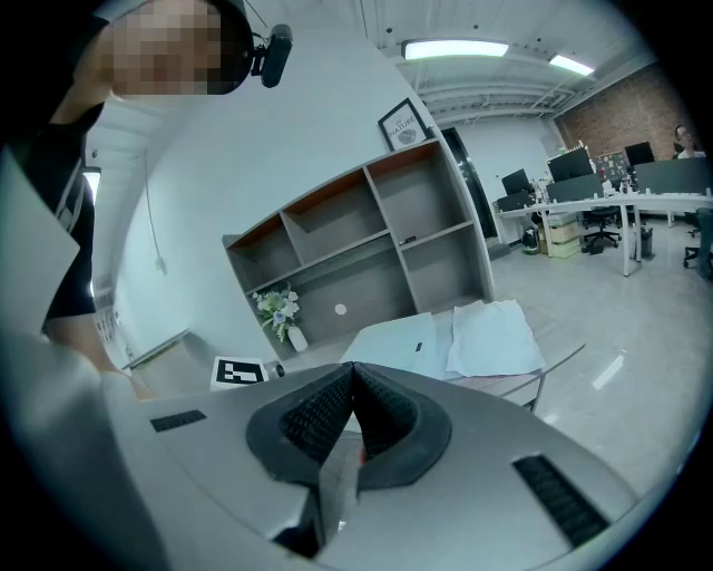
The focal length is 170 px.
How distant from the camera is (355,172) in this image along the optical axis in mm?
470

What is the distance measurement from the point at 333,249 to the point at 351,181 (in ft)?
0.862

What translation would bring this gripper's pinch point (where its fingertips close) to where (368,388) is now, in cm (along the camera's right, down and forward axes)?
(1.4, 1.0, -1.7)

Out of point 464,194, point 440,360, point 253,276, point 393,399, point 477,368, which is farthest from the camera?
point 253,276

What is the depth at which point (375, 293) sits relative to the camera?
67.4 centimetres

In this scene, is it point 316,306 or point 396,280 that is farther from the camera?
point 316,306

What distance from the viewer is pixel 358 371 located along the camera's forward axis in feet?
0.320

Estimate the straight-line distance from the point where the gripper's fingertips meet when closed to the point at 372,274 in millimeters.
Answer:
561

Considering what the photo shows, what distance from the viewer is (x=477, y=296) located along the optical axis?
553mm

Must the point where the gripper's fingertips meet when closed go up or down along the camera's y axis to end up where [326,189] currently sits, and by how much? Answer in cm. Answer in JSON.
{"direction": "up", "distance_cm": 36.2}

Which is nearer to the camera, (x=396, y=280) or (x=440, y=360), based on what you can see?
(x=440, y=360)

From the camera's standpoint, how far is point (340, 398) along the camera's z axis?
0.087 metres

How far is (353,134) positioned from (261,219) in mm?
529

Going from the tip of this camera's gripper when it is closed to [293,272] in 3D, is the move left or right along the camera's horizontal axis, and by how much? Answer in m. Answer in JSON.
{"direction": "left", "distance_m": 0.215}

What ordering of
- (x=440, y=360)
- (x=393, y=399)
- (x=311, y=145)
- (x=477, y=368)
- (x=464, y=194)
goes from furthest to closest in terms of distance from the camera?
(x=311, y=145) → (x=464, y=194) → (x=440, y=360) → (x=477, y=368) → (x=393, y=399)

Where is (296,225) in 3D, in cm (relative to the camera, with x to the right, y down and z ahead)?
(-22.6, -21.0, 59.3)

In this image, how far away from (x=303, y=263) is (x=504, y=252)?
377.4 centimetres

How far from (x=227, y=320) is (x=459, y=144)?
4626 millimetres

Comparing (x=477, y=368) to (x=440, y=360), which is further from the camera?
(x=440, y=360)

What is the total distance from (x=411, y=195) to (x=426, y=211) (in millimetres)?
79

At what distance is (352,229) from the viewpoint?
62.6 cm

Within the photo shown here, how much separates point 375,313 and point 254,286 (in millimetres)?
548

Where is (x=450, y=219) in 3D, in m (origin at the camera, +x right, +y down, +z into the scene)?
(0.351, -0.235, 0.561)

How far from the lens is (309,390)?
70mm

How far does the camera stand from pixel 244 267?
657mm

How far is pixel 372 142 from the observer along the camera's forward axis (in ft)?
1.750

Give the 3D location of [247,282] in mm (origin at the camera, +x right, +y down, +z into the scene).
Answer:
(-469, 4, 648)
